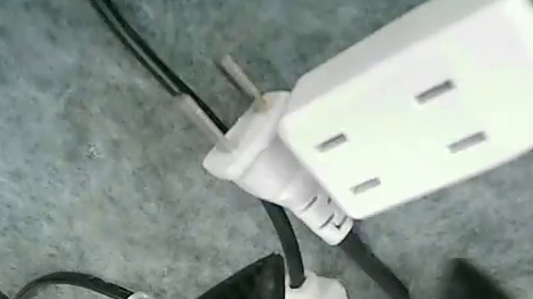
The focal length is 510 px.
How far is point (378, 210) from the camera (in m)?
0.11
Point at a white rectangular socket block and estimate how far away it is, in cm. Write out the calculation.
Location: (456, 88)
Endpoints: (407, 14), (485, 170)
Apparent size = sqrt((485 - 407)**2 + (170 - 14)**2) = 174 px
Real size ~ 3.4 cm
Depth = focal length * real size / apparent size = 510 * 3.4 / 174 = 10.0 cm
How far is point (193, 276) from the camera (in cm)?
16.4
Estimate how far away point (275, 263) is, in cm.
12.2
